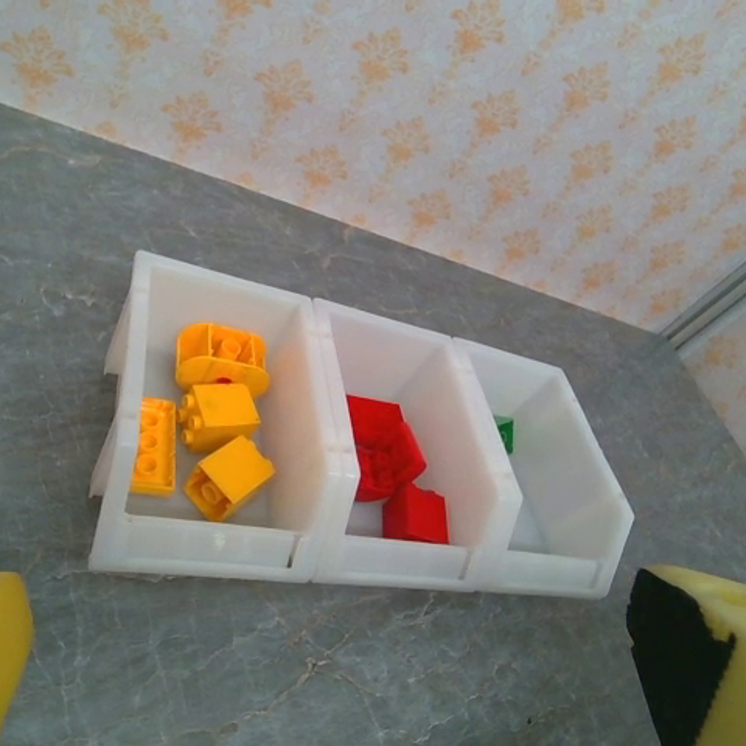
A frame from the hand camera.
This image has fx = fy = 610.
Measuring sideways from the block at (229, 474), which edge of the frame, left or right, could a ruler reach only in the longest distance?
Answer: right
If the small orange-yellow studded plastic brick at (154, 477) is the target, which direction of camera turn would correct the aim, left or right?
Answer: left
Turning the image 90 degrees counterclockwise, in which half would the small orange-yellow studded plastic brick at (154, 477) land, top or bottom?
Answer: bottom
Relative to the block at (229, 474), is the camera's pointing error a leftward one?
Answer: no
